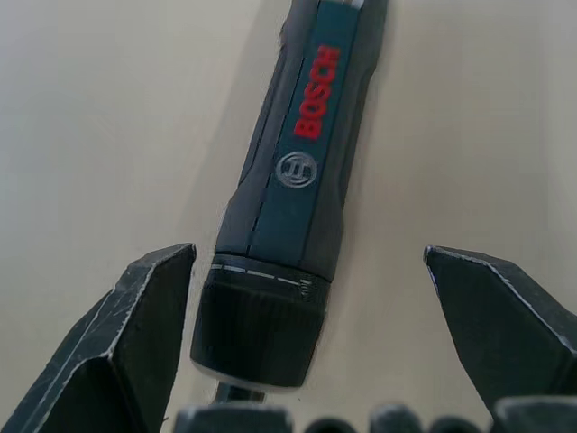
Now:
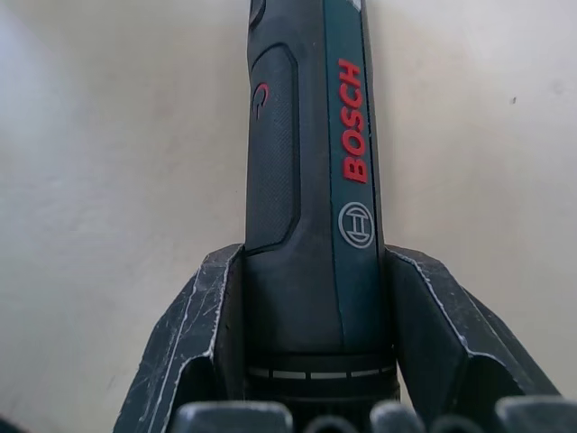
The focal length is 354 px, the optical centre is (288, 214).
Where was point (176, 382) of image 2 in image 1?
on the gripper
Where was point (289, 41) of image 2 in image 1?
moved
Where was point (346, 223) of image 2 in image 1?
moved
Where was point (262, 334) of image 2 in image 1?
moved
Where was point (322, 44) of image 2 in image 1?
moved
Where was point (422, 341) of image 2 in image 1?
on the gripper
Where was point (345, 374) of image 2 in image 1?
moved
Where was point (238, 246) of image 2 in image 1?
on the gripper
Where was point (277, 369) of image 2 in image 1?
moved
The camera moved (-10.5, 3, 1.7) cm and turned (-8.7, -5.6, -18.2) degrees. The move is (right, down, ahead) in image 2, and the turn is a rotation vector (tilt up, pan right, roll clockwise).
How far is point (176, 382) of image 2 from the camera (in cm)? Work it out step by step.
Same point in image 1: it moves with the camera, so can't triangulate
Estimated depth ≈ 5.5 cm
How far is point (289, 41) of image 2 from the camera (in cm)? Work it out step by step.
Same point in image 1: it moved, so can't triangulate
Estimated depth ≈ 9.7 cm
